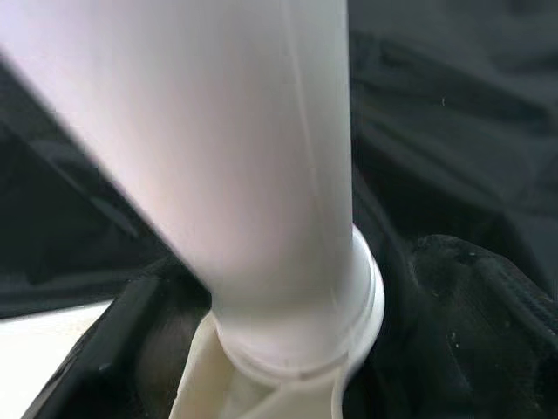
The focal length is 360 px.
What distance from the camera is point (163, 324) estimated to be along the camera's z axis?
69mm

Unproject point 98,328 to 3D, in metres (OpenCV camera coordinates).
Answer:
(-0.033, 0.021, 0.064)

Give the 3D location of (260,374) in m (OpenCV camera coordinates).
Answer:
(-0.006, 0.045, 0.097)

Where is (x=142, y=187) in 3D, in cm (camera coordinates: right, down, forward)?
(-2.3, -0.4, 5.8)

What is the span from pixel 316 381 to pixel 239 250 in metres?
0.050

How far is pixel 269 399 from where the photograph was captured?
9.3cm

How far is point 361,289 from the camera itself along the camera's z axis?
0.092 meters

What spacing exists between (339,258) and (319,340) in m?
0.024

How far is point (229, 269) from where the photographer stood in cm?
7.0

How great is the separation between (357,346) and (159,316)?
0.173 ft

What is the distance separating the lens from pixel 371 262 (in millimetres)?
99

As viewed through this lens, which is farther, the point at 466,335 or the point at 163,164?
the point at 466,335

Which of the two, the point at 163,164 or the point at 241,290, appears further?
the point at 241,290

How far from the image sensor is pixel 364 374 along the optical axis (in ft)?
0.307

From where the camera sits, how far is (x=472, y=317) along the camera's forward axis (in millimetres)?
74

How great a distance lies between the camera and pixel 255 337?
0.092 m

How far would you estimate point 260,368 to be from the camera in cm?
9.7

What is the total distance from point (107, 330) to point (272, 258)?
3.2 centimetres
